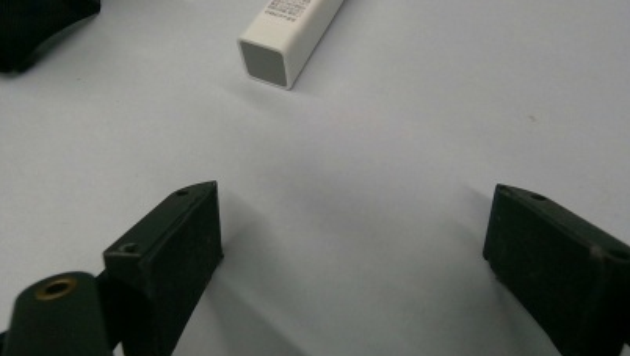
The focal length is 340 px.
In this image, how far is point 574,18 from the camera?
147 millimetres

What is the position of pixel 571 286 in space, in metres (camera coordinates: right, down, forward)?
(0.047, 0.020, 0.062)

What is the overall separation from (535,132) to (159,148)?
0.436ft

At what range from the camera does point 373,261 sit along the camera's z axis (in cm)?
9.9

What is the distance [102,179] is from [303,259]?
7.3 centimetres

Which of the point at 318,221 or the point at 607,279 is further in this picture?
the point at 318,221

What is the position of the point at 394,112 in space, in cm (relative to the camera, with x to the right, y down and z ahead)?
(2.9, -2.4, 12.5)

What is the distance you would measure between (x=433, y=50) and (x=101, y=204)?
0.443 feet

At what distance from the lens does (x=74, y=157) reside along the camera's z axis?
0.118m

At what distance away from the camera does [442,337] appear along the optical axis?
0.293 feet

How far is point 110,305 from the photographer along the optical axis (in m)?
0.055

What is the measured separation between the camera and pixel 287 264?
0.099 metres

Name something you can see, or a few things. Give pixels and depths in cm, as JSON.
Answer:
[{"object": "small white box", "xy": [293, 29], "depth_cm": 11.7}]

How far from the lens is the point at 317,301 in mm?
94

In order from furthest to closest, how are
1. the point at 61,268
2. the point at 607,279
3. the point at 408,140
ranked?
the point at 408,140, the point at 61,268, the point at 607,279

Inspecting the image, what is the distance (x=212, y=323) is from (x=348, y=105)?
0.278ft

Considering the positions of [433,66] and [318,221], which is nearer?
[318,221]

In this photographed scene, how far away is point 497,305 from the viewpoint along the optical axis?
9.3cm
